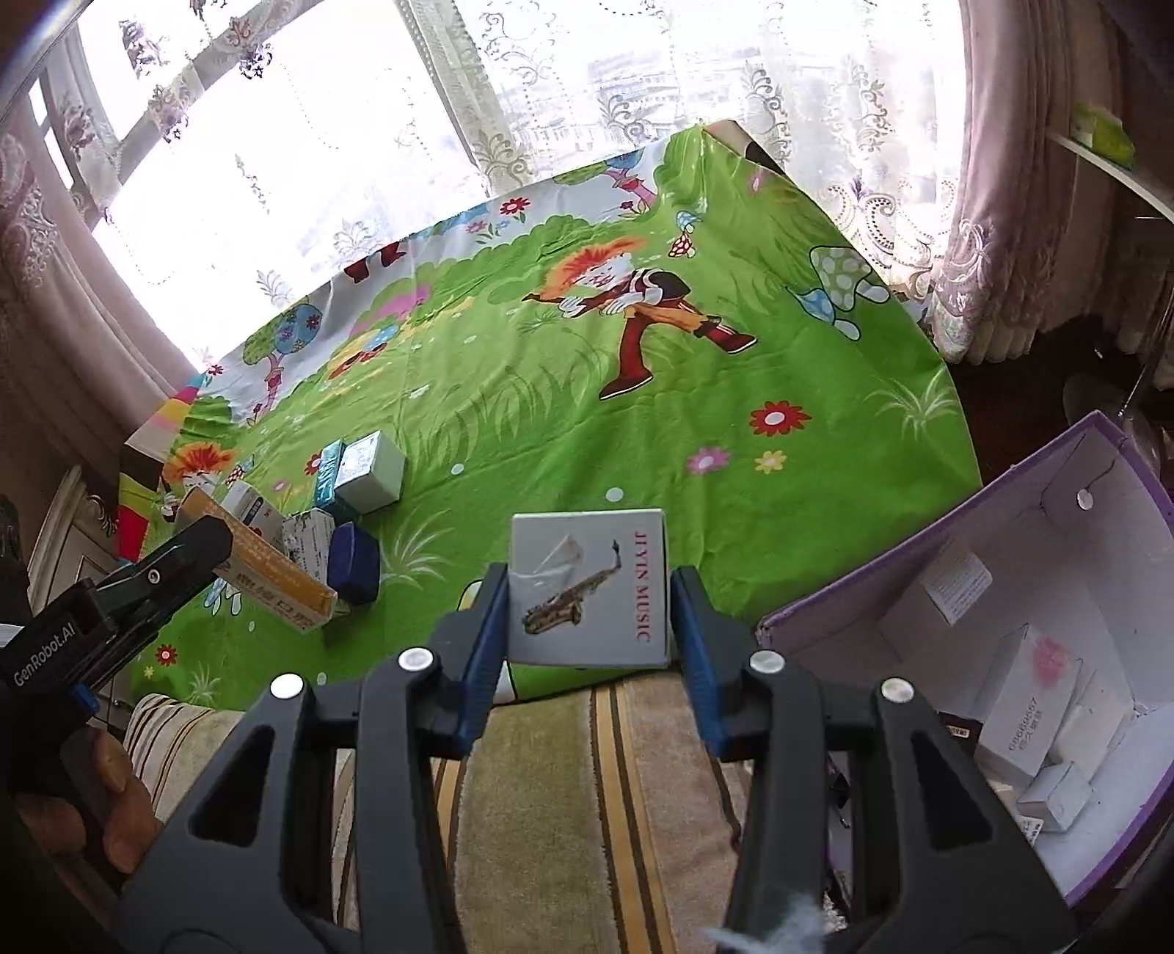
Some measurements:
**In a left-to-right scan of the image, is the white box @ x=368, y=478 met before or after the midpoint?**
before

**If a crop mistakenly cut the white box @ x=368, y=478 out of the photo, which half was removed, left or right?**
left

